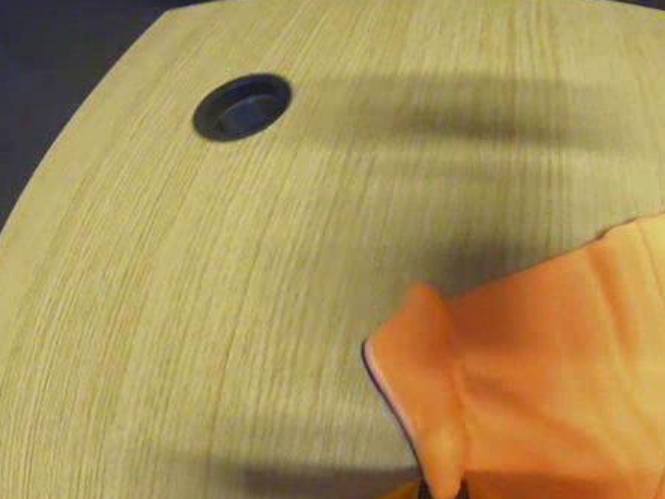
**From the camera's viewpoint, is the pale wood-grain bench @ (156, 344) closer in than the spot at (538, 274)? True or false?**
False.

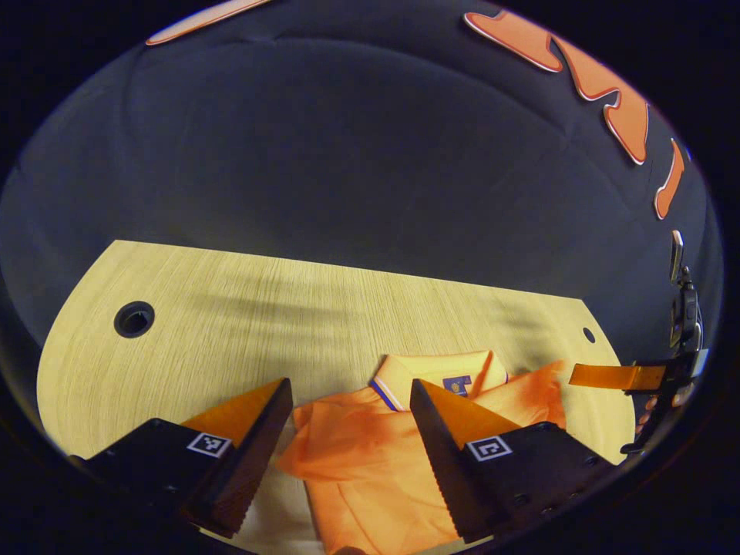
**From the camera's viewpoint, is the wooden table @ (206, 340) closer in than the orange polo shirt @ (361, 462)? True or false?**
False.

